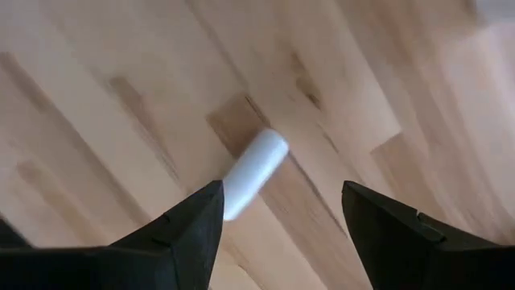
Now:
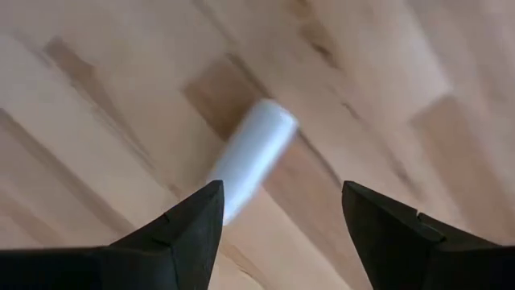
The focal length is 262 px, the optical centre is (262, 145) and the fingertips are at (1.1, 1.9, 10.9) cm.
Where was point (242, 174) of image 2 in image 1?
[245, 183]
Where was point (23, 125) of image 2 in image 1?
[81, 134]
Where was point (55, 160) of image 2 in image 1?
[101, 164]
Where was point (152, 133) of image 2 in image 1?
[180, 148]
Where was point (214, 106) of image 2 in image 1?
[229, 132]
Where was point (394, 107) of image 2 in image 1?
[361, 141]
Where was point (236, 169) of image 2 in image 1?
[241, 179]
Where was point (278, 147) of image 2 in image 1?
[274, 164]
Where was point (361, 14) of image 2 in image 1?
[338, 71]
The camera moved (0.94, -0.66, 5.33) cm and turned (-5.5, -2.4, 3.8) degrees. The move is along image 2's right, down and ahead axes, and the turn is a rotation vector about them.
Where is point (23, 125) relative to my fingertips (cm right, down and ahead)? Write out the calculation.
Match in image 1: (81, 134)
Lens distortion: small
Corrected for the turn = (81, 134) rotated by (5.5, 2.4, -3.8) degrees = (95, 121)
Disparity in x = 95 - 23 = 72 px
Pixels from centre = 95 - 262 = -167 px
Depth = (focal length · move right - pixels from centre · move ahead) / disparity = (262 · 0.94 - (-167) · 5.33) / 72 = (246.28 - (-890.11)) / 72 = 1136.39 / 72 = 15.8 cm
Right of the camera ≈ -14.6 cm
Down from the camera ≈ -1.2 cm
From the fingertips = (right, down, depth) - fingertips = (-14.6, -1.2, 15.8) - (1.1, 1.9, 10.9) = (-15.7, -3.1, 4.9) cm
If I closed now, would that point be between the fingertips? no
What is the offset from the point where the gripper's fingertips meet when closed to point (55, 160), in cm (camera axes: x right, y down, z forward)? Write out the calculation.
Match in image 1: (101, 164)
Lens distortion: small
Corrected for the turn = (101, 164) rotated by (5.5, 2.4, -3.8) degrees = (117, 149)
Disparity in x = 117 - 55 = 62 px
Pixels from centre = 117 - 262 = -145 px
Depth = (focal length · move right - pixels from centre · move ahead) / disparity = (262 · 0.94 - (-145) · 5.33) / 62 = (246.28 - (-772.85)) / 62 = 1019.13 / 62 = 16.4 cm
Right of the camera ≈ -13.1 cm
Down from the camera ≈ 1.0 cm
From the fingertips = (right, down, depth) - fingertips = (-13.1, 1.0, 16.4) - (1.1, 1.9, 10.9) = (-14.2, -0.9, 5.5) cm
If I closed now, would that point be between the fingertips? no
